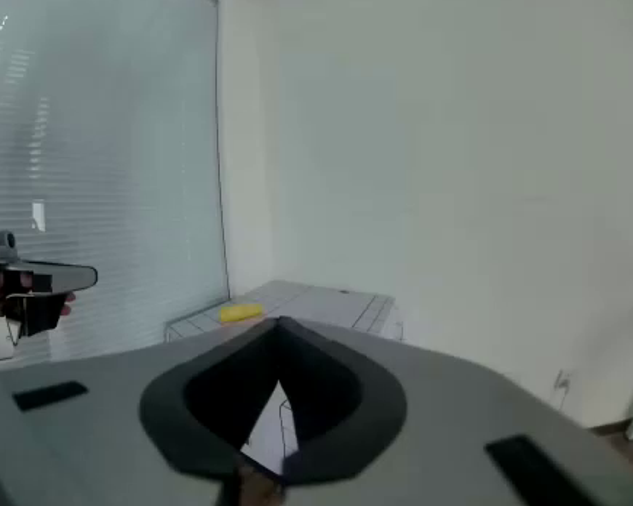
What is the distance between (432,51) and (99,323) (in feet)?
4.76

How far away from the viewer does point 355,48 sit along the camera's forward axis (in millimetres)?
676

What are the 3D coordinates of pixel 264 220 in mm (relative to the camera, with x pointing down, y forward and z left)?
(-158, 1047, 256)

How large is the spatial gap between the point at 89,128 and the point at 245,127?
667 mm

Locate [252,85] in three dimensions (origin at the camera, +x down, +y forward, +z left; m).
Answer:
(-0.868, 0.897, 0.311)

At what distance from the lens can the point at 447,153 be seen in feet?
2.10

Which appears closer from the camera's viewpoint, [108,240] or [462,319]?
[108,240]

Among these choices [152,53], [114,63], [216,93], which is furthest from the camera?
[216,93]

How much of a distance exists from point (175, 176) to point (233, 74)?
60.7cm

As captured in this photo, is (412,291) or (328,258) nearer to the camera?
(412,291)

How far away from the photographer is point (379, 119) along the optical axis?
28.41 inches

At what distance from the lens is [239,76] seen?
82.0 cm

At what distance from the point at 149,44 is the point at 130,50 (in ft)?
0.30

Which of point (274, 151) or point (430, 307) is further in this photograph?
point (274, 151)

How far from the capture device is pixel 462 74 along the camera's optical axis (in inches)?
21.18

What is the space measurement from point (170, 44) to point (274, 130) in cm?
62.8

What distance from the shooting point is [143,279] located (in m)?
0.61

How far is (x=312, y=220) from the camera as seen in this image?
0.95 metres

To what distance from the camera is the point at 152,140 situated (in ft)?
1.87

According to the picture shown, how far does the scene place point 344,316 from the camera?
2.443 ft

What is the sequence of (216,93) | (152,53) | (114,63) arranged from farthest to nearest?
(216,93) → (152,53) → (114,63)

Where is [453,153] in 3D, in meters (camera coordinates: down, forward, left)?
(-0.307, 0.632, -0.461)

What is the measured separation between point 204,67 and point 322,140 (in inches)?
25.50
